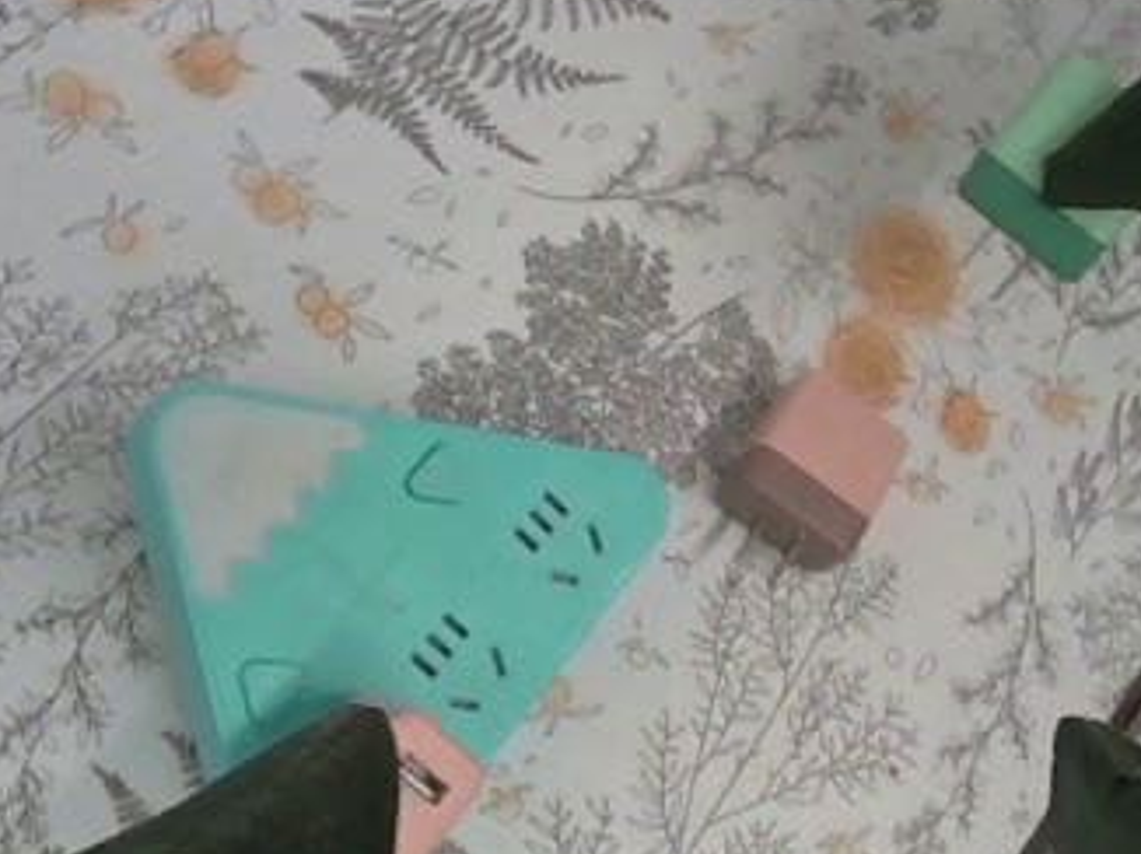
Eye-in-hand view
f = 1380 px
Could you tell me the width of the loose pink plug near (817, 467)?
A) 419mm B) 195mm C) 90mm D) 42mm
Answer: D) 42mm
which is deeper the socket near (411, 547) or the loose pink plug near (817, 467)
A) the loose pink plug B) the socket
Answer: A) the loose pink plug
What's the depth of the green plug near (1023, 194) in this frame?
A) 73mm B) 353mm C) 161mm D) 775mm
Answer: B) 353mm
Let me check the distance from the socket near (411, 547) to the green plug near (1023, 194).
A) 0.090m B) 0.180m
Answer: B) 0.180m
